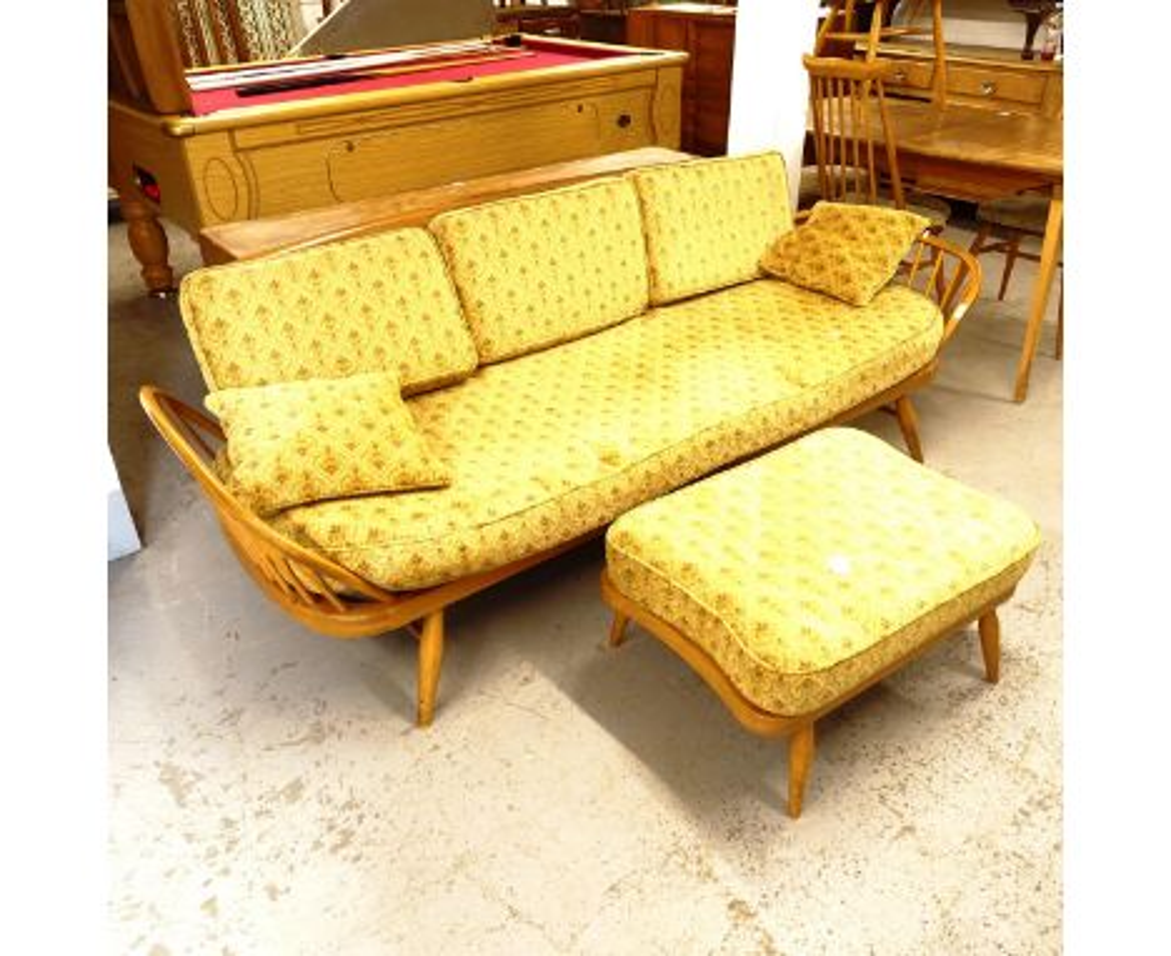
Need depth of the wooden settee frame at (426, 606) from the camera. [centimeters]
242.3

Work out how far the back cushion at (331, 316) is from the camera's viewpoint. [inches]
104.6

